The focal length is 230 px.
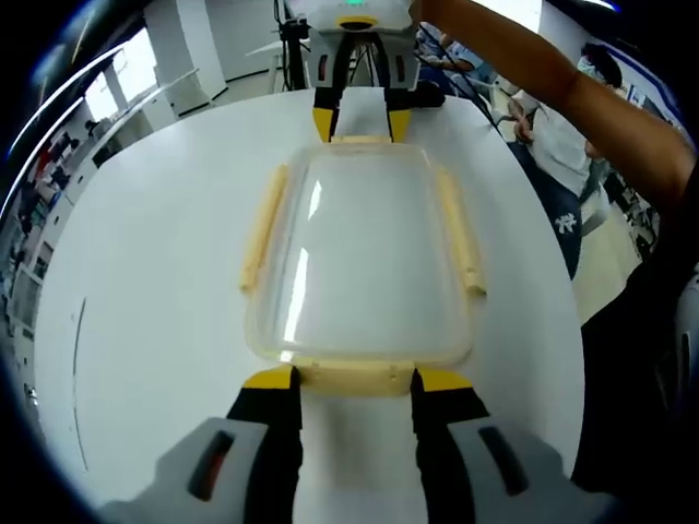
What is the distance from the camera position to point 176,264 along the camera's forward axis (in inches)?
6.33

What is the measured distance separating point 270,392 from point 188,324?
0.354ft

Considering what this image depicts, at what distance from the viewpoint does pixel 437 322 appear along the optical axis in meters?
0.132

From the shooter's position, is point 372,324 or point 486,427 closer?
point 486,427

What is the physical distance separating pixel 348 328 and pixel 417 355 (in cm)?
4.4

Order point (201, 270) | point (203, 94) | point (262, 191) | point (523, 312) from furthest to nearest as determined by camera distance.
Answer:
point (203, 94) → point (262, 191) → point (201, 270) → point (523, 312)

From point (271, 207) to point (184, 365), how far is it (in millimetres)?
140

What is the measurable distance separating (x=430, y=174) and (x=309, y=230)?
12.2 cm

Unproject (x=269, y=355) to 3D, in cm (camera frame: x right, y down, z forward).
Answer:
(-5.2, 5.7, 12.5)

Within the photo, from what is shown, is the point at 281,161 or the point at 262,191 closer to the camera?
the point at 262,191

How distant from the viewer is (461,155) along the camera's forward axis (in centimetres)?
22.0

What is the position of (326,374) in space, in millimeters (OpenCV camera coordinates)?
(-14, 56, 104)

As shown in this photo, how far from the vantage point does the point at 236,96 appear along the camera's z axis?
2.381m

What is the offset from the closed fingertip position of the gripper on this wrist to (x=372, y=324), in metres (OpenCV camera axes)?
(0.013, -0.013, 0.009)

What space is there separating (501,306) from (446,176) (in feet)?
0.406

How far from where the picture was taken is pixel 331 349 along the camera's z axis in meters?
0.126

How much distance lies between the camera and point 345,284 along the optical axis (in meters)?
0.147

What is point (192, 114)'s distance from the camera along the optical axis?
2.348 m

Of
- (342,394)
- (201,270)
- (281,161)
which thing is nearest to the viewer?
(342,394)

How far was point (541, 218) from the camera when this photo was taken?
0.577ft

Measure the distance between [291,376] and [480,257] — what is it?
0.150 meters

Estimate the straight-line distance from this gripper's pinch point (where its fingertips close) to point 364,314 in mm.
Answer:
23

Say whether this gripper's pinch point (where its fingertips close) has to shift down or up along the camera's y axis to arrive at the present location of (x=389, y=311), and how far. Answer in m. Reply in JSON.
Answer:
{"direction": "up", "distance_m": 0.020}

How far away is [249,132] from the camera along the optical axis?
0.856ft

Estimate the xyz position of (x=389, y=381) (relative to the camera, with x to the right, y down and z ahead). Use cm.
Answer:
(1.7, 6.0, 10.3)

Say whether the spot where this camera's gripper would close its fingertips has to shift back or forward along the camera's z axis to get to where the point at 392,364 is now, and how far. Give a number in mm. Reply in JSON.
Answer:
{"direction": "back", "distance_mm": 20}

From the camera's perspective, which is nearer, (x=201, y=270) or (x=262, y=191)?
(x=201, y=270)
